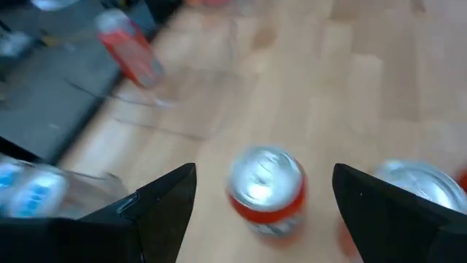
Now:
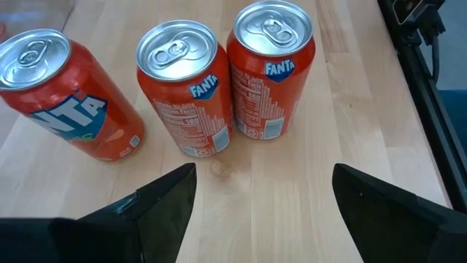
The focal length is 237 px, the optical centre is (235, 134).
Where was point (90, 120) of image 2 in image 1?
[289, 228]
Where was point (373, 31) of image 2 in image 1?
out of view
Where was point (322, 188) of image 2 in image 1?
out of view
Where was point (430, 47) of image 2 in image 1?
out of view
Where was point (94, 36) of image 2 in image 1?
[254, 108]
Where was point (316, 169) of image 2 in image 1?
out of view
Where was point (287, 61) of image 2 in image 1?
out of view
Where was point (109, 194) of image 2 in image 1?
out of view
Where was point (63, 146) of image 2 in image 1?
[226, 215]
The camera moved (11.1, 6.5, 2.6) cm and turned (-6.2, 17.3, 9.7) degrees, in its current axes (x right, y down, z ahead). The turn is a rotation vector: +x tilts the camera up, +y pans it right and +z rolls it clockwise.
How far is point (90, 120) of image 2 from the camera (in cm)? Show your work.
Match in image 1: (289, 228)
Lens distortion: small
Without the rotation = (289, 228) rotated by (6.2, -17.3, -9.7) degrees = (228, 193)
Parallax in x = 228 - 90 = 138 px
Pixels from centre = 228 - 235 = -7 px
Depth = (focal length * move right - pixels from centre * move ahead) / parallax = (237 * 11.1 - (-7) * 2.6) / 138 = (2630.7 - (-18.2)) / 138 = 2648.9 / 138 = 19.2 cm
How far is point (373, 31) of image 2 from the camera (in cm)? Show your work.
Match in image 1: out of view, so can't triangulate
Depth by eye ≈ 32.5 cm
